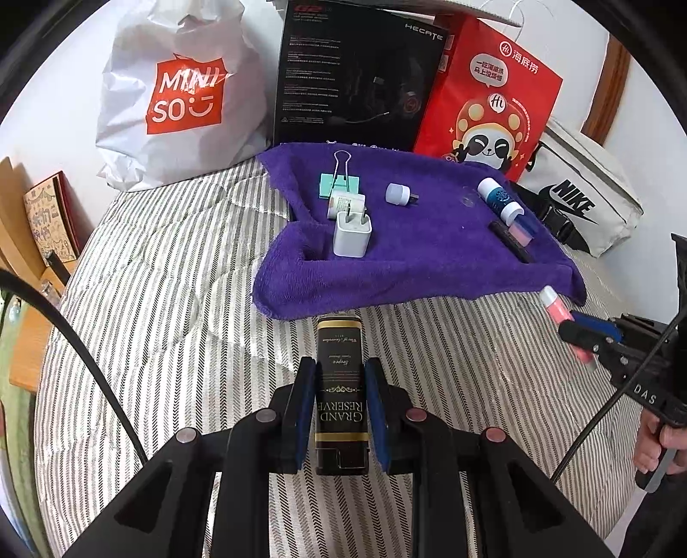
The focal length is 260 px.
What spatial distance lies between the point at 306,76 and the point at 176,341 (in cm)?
32.2

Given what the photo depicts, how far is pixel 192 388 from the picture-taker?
0.141 meters

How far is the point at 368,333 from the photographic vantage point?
0.184 m

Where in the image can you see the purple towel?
(430, 258)

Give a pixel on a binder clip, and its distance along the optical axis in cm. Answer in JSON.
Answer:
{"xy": [339, 180], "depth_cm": 26.0}

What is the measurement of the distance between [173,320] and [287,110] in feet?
0.938

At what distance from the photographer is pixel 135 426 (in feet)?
0.379

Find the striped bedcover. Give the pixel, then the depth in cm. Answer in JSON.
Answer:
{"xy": [172, 301], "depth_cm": 17.5}

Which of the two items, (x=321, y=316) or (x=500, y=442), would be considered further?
(x=321, y=316)

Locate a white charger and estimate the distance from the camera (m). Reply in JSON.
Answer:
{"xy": [352, 234], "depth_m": 0.198}

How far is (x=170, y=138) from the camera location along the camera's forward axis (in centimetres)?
20.2

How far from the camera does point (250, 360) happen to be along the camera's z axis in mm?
160

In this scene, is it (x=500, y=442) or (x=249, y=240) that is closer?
(x=500, y=442)

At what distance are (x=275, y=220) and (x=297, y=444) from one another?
21.4 cm

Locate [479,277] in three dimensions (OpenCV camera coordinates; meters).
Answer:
(0.115, -0.016, 0.195)

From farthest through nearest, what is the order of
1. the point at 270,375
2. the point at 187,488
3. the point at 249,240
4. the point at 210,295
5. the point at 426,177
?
the point at 426,177
the point at 249,240
the point at 210,295
the point at 270,375
the point at 187,488

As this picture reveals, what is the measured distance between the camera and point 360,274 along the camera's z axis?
6.73 inches

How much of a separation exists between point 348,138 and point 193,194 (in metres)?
0.221

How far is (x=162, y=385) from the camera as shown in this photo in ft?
0.449

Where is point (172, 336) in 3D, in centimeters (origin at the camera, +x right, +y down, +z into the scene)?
(-11.7, 2.8, 15.8)

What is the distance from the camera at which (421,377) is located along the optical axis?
169 mm
